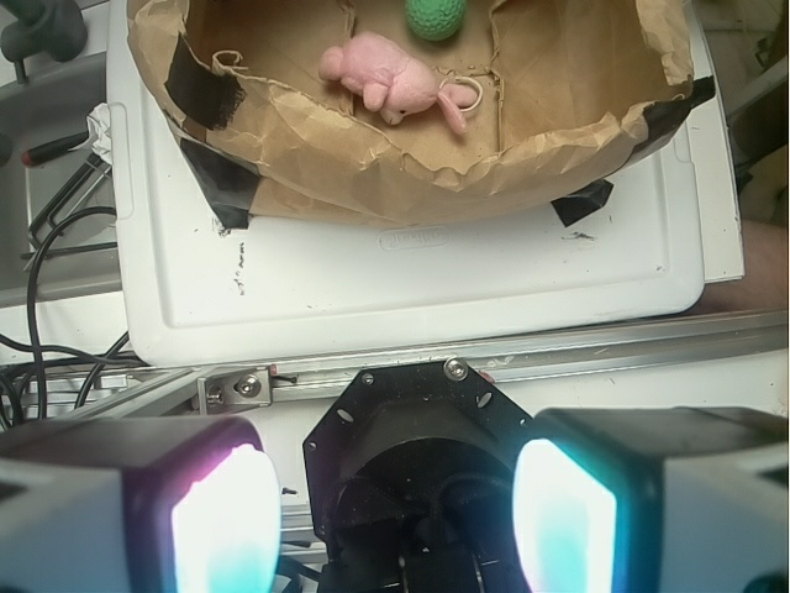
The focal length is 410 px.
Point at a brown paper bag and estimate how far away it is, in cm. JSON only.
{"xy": [585, 79], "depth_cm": 26.7}
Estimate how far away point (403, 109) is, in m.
0.27
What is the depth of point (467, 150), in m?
0.28
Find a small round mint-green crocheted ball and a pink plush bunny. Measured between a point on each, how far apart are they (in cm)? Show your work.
Small round mint-green crocheted ball: pixel (435, 19), depth ≈ 25.3 cm
Pink plush bunny: pixel (396, 85), depth ≈ 25.6 cm
Gap in the image plane ≈ 5.1 cm
Depth gap = 25.6 - 25.3 = 0.3 cm
Total distance = √(gap in the image plane² + depth gap²) = √(5.1² + 0.3²) = 5.1 cm
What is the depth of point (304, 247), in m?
0.30
